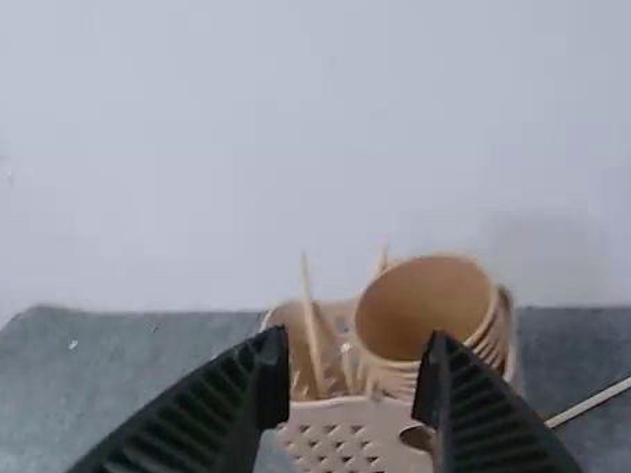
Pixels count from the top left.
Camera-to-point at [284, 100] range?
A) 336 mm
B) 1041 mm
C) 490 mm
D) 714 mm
C
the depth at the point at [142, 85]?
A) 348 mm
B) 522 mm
B
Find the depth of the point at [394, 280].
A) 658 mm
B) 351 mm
B
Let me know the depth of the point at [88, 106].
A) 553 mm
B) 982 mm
A
